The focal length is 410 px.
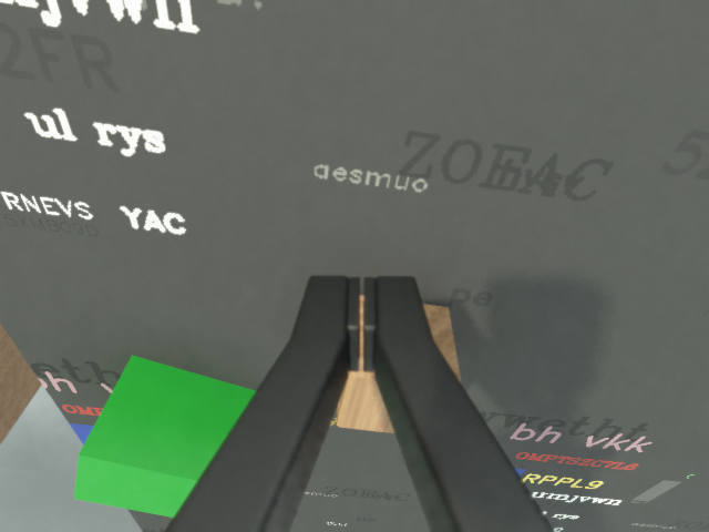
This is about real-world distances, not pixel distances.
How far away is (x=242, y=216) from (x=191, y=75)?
0.153ft

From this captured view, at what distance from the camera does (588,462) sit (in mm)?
259

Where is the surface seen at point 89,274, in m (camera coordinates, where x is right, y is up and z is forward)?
(-0.107, -0.003, 0.165)

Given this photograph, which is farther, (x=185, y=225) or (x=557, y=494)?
(x=557, y=494)

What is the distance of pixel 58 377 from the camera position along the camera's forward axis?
218 mm

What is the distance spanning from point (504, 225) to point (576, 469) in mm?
213

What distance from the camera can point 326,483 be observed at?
29.9 cm

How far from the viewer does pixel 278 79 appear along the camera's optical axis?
11.2 centimetres

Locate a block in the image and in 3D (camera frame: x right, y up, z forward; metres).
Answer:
(156, 437), at (-0.088, -0.076, 0.182)

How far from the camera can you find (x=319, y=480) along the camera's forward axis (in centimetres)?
29.5

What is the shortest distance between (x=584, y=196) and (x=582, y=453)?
193mm

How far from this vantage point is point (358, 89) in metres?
0.11

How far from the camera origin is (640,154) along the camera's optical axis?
12.2cm

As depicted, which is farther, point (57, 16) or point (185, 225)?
point (185, 225)

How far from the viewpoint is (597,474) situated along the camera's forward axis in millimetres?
270

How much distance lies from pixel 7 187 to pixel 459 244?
156 millimetres

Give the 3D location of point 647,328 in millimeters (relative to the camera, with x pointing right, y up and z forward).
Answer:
(123, -26, 173)

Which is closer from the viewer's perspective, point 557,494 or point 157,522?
point 557,494
